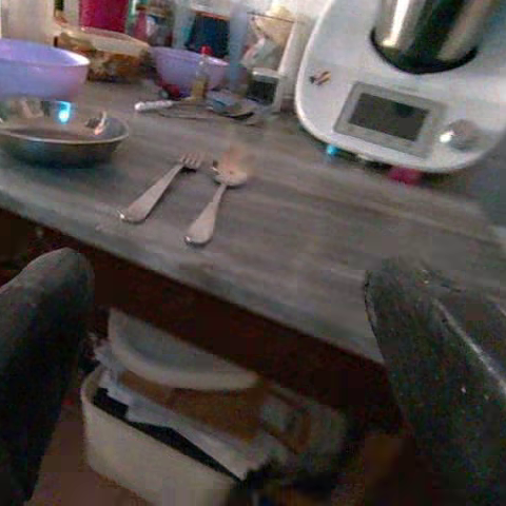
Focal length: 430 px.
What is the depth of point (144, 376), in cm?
71.5
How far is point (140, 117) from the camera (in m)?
0.556
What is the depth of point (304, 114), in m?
0.589
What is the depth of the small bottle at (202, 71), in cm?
66.9
